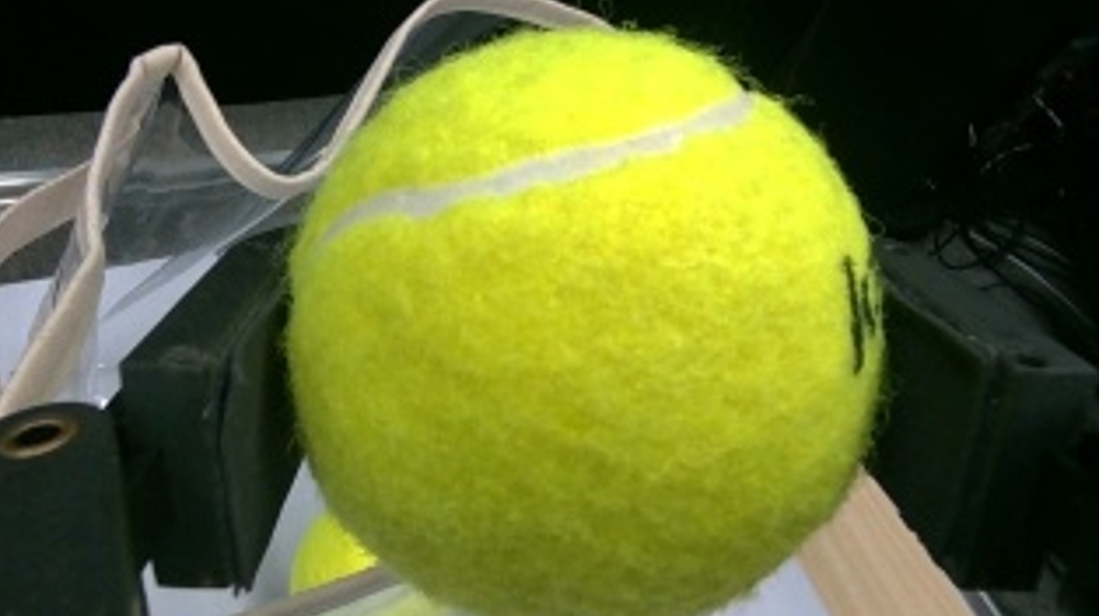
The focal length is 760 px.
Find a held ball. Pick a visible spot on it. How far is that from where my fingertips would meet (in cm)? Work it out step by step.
Where the fingertips would meet: pixel (562, 274), depth ≈ 11.2 cm
Held ball: pixel (586, 337), depth ≈ 6.4 cm
Ahead = object depth - fingertip depth = 6.4 - 11.2 = -4.8 cm
Right of the fingertips ≈ -0.2 cm
Down from the fingertips ≈ 0.2 cm
Distance = √(ahead² + right² + down²) = √((-4.8)² + (-0.2)² + 0.2²) = 4.8 cm
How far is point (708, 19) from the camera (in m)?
1.36
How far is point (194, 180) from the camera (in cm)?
27.5
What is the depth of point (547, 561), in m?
0.07
